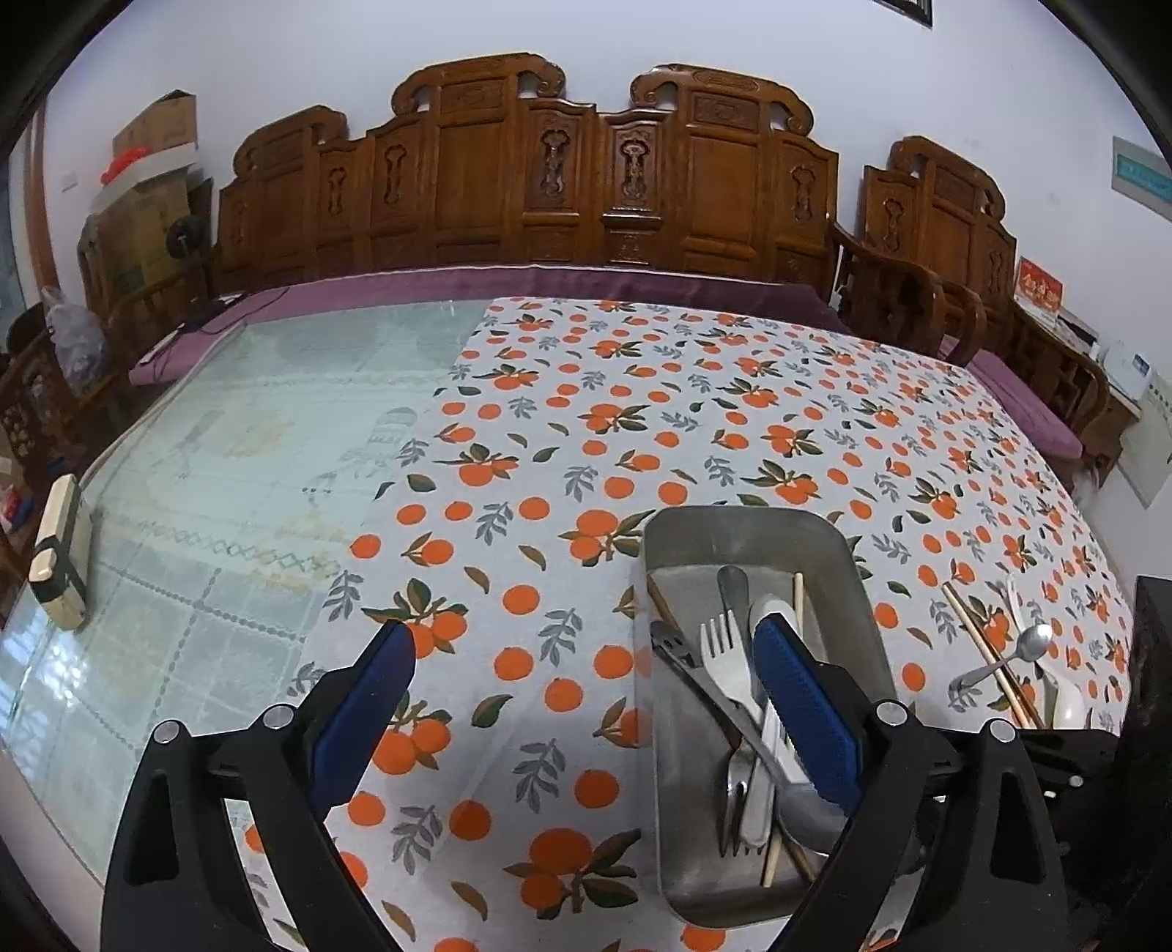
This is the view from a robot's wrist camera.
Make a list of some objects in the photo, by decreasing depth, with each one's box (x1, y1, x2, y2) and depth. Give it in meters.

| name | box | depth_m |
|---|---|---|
| carved wooden sofa | [214, 53, 944, 352] | 0.983 |
| white fork | [700, 614, 762, 726] | 0.214 |
| metal tray | [634, 506, 895, 929] | 0.192 |
| metal fork | [718, 738, 757, 856] | 0.177 |
| orange print tablecloth | [289, 299, 1131, 952] | 0.173 |
| wooden chopstick | [761, 573, 815, 888] | 0.157 |
| metal spoon | [650, 620, 846, 858] | 0.139 |

